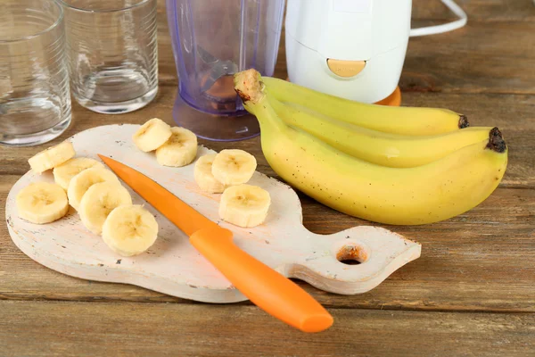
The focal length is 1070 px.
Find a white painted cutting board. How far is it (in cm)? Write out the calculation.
Pixel: (184, 257)
Endpoints: (9, 211), (415, 257)
Span in pixels = √((415 - 9)² + (257 - 211)²) = 409 px
Physical span ≈ 26.3 cm
Depth = focal length × physical span / span in pixels = 1070 × 26.3 / 409 = 68.8 cm
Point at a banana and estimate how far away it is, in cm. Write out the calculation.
Pixel: (374, 179)
Endpoints: (261, 142), (483, 198)
Span in pixels = √((483 - 261)² + (198 - 142)²) = 229 px
Physical span ≈ 15.4 cm
Depth = focal length × physical span / span in pixels = 1070 × 15.4 / 229 = 72.0 cm
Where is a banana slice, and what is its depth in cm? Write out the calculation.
Pixel: (129, 230)
Endpoints: (102, 235), (157, 225)
Span in pixels = √((157 - 102)² + (235 - 225)²) = 56 px
Physical span ≈ 3.5 cm
Depth = focal length × physical span / span in pixels = 1070 × 3.5 / 56 = 66.9 cm
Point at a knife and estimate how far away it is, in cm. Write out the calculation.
Pixel: (230, 256)
Endpoints: (100, 154), (323, 329)
Span in pixels = √((323 - 100)² + (329 - 154)²) = 283 px
Physical span ≈ 17.1 cm
Depth = focal length × physical span / span in pixels = 1070 × 17.1 / 283 = 64.7 cm
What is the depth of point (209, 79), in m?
0.829
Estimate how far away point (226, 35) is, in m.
0.811
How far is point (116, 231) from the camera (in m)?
0.668
